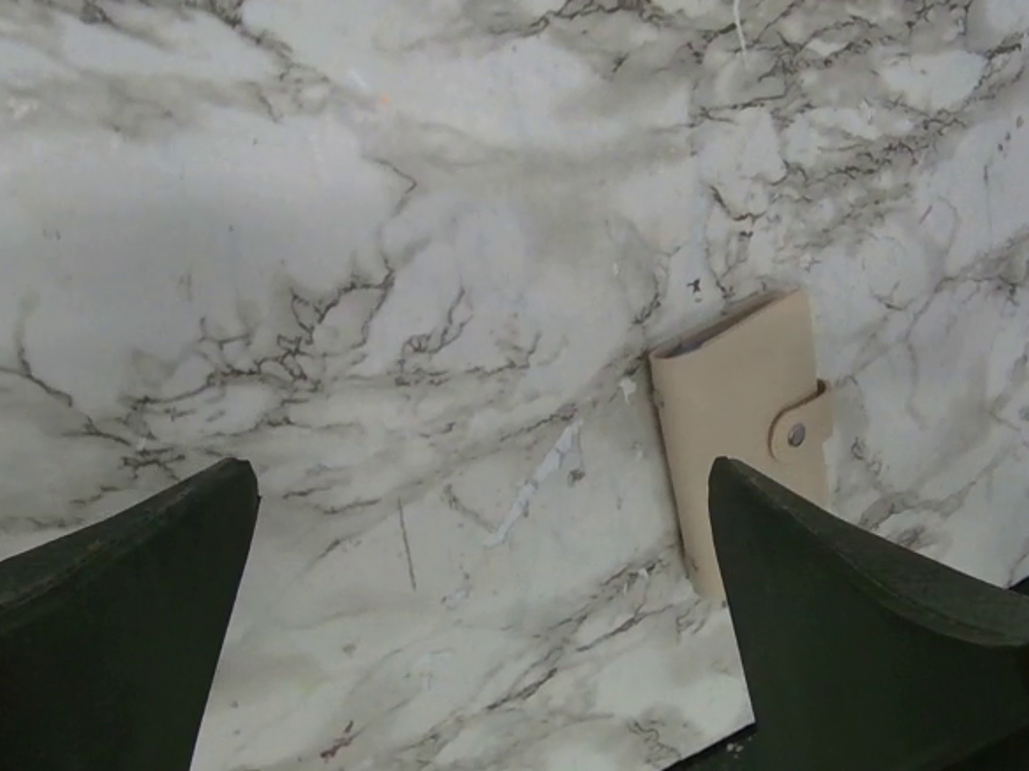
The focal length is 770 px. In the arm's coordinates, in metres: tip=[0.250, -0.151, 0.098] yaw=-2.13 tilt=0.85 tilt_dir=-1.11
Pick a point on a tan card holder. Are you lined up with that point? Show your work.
Tan card holder: at (740, 395)
Going straight down, the gripper lands at: (335, 399)
Gap right in the picture ~ 0.148 m
Gap up in the picture ~ -0.011 m
Picture right, in the arm's axes = (cos(yaw), sin(yaw)) = (cos(-2.13), sin(-2.13)) = (-0.531, -0.848)
Picture up, in the arm's axes = (-sin(yaw), cos(yaw)) = (0.848, -0.531)
Move = gap right * picture right + gap up * picture up = 0.148 * (-0.531, -0.848) + (-0.011) * (0.848, -0.531) = (-0.088, -0.120) m
New position = tip + move = (0.250, -0.151) + (-0.088, -0.120) = (0.162, -0.271) m
Distance to move = sqrt((-0.088)**2 + (-0.120)**2) = 0.149 m
Lined up (within 0.02 m)? 0.149 >= 0.02, so no
